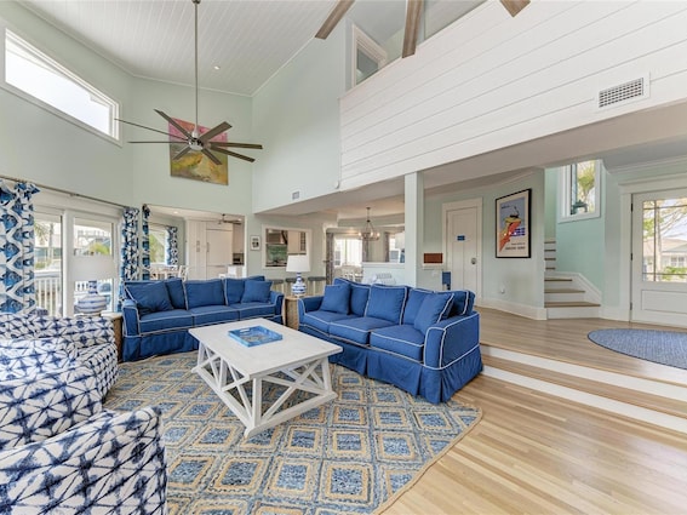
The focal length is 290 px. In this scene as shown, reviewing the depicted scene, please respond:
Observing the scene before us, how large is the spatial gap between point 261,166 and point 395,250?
524 centimetres

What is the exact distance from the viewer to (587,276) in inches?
207

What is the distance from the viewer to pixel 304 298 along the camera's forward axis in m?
4.09

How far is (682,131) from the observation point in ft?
8.80

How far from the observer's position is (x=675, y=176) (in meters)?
4.20

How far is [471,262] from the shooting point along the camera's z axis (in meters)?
5.85

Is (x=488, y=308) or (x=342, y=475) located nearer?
(x=342, y=475)

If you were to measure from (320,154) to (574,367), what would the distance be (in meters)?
4.32

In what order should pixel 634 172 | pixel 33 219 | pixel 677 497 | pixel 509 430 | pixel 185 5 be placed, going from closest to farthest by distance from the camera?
pixel 677 497 → pixel 509 430 → pixel 33 219 → pixel 185 5 → pixel 634 172

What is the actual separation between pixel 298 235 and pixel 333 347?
508 centimetres

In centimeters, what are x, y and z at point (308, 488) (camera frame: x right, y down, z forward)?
(-20, 127, 158)

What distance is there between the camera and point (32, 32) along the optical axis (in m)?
3.21

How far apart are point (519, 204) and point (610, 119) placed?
2723 mm

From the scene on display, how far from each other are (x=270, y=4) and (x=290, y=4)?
0.85 feet

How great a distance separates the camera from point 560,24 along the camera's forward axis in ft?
8.41

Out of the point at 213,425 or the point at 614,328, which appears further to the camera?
the point at 614,328

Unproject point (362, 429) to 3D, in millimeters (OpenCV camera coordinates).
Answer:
(133, 1260, 2137)

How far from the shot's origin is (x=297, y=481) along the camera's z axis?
5.35 ft

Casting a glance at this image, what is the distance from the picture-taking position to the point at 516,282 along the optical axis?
509 centimetres

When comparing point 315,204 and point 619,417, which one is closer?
point 619,417

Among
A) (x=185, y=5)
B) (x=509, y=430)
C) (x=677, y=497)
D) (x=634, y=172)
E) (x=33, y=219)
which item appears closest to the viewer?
(x=677, y=497)

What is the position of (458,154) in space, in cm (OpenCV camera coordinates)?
(124, -113, 325)

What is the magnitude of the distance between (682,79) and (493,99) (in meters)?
1.24
